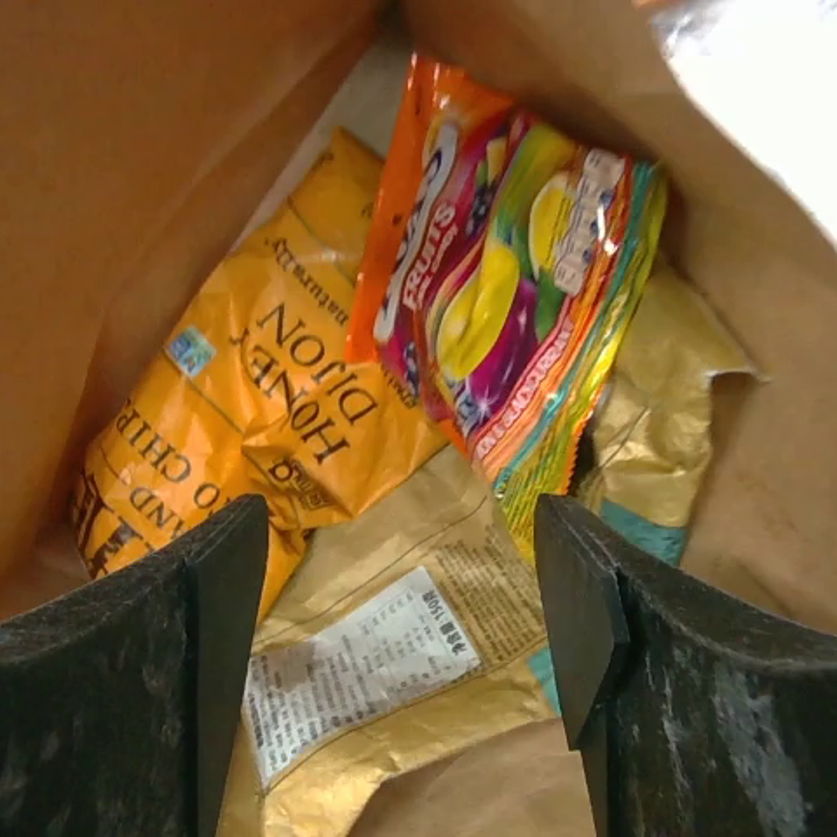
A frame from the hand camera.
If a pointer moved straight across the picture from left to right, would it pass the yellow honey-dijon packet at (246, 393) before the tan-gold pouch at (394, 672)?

Yes.

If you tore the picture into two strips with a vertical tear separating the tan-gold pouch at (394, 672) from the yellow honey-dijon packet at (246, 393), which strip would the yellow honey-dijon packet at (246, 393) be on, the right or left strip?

Left.

